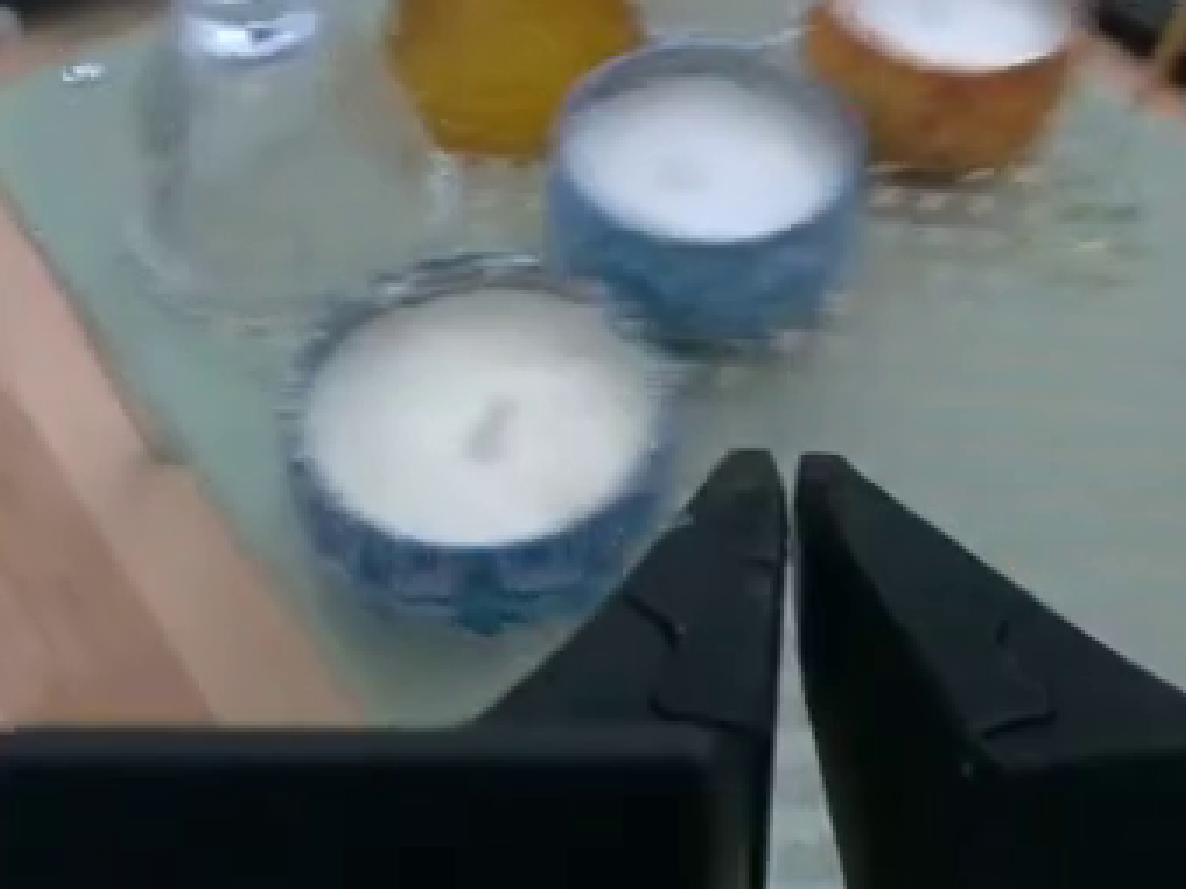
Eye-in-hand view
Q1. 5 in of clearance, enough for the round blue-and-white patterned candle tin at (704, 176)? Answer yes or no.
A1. yes

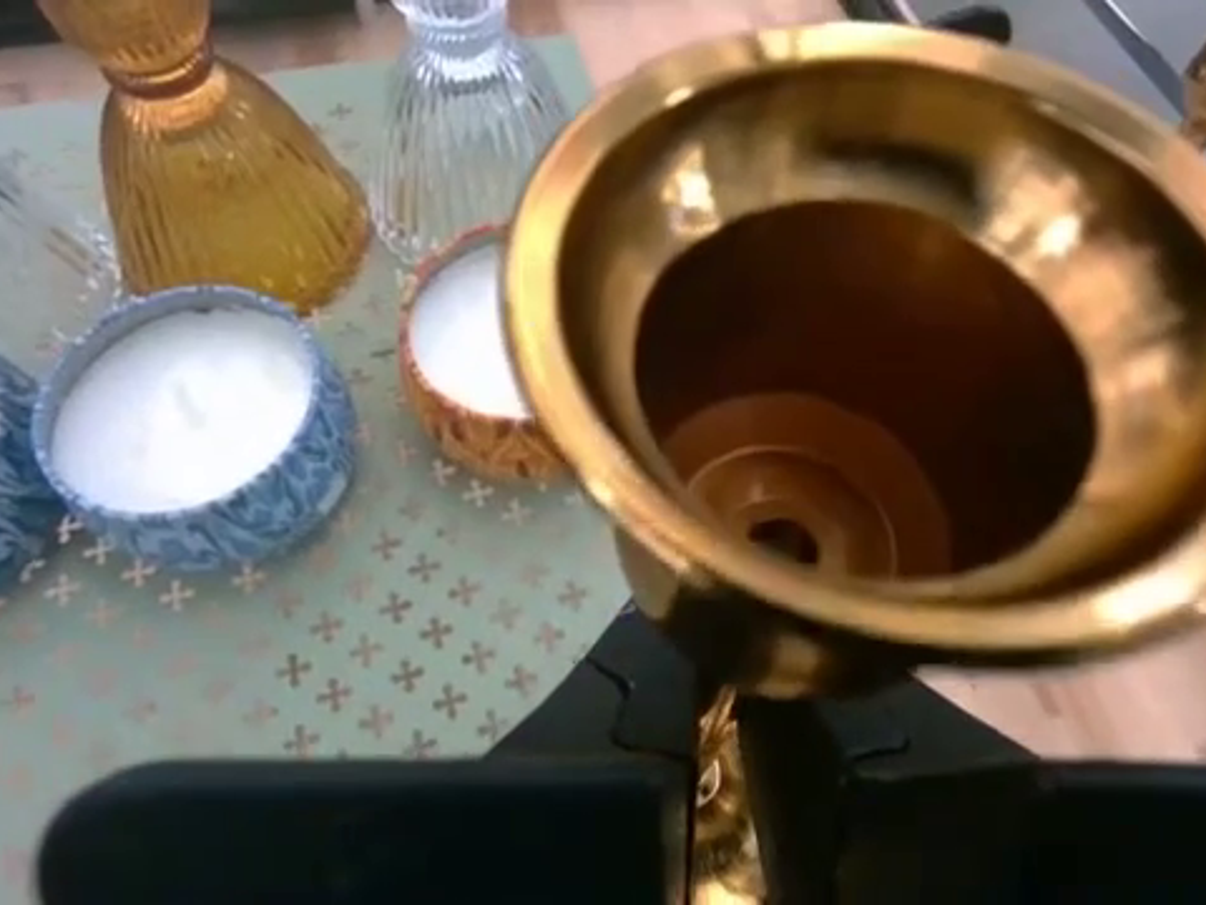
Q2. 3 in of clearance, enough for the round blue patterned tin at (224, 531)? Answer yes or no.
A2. yes

